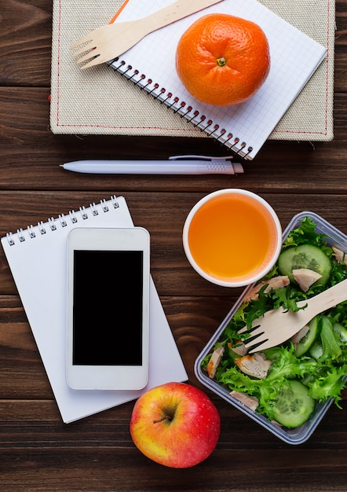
Operator: Find the distance between the white cup and the camera.
Robot: 0.622 meters
Operator: What's the depth of the white smartphone in this frame?
Robot: 0.654 meters
Operator: How far does the camera sit from the white ballpoint pen?
Robot: 0.652 meters
Operator: Estimate the camera's range to the red apple.
Robot: 0.625 meters
Operator: How far away does the pen clip sit from the point where this was shot?
Robot: 0.655 meters
Operator: How distant is the white ballpoint pen at <158, 165> from the white smartphone at <108, 309>?
Robot: 0.118 meters
